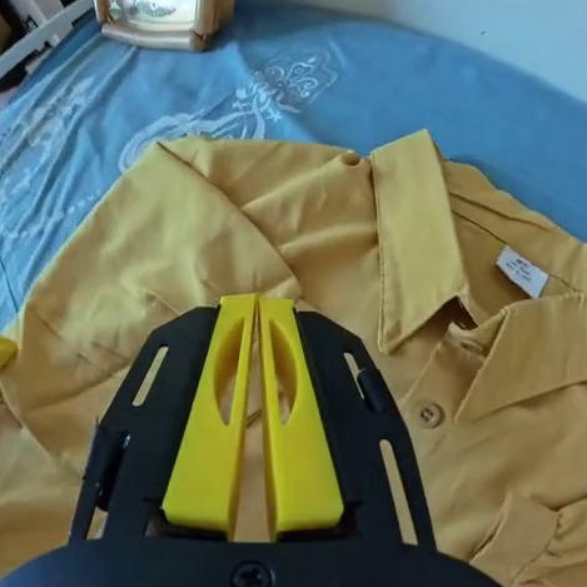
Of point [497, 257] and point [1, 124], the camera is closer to point [497, 257].
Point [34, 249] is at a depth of 13.5 inches.
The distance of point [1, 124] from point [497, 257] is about 34.0 inches.
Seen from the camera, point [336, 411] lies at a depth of 3.1 inches.
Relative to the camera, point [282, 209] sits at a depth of 10.8 inches.
